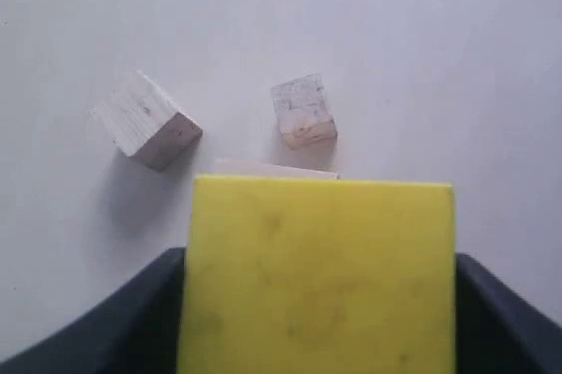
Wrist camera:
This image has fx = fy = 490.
Input: Estimate the small cube near (300,103)'s real width, not how big it looks in the image. Round it. Answer in a sentence.
Output: My estimate is 4 cm.
Input: What's the camera's distance to the small cube near (300,103)? Round it. Answer in a sentence.
Output: It's 35 cm away.
